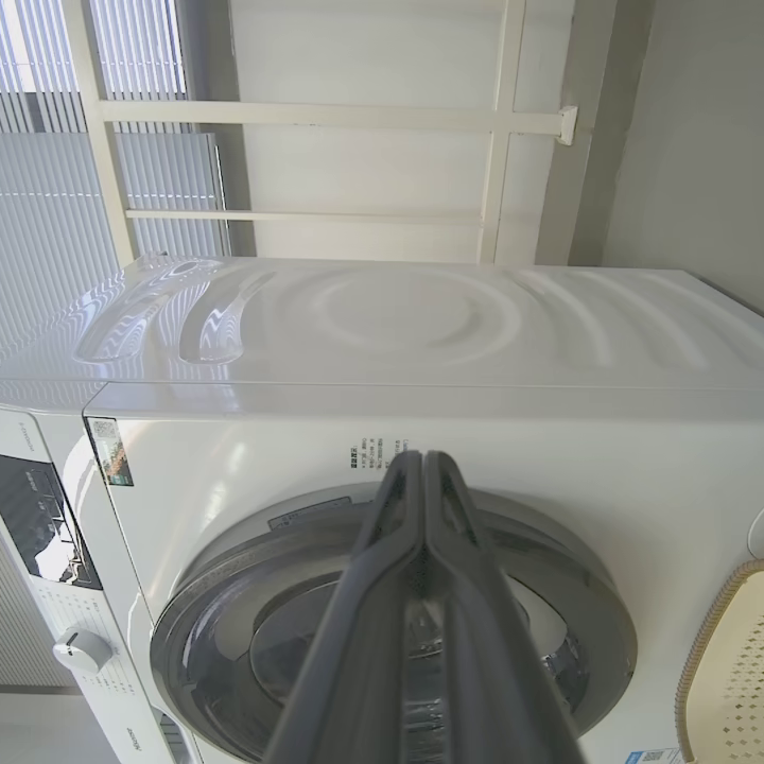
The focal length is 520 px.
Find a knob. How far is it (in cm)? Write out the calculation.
Position in the image: (84, 650)
Opposite edges: (64, 632), (100, 668)
Size in the image = sqrt((100 - 64)^2 + (668 - 632)^2) = 51 px
Real size ≈ 4.3 cm
Depth = focal length * real size / size in the image = 520 * 4.3 / 51 = 43.8 cm
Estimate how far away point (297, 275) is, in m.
0.550
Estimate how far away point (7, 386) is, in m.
0.362
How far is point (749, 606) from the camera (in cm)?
48.1
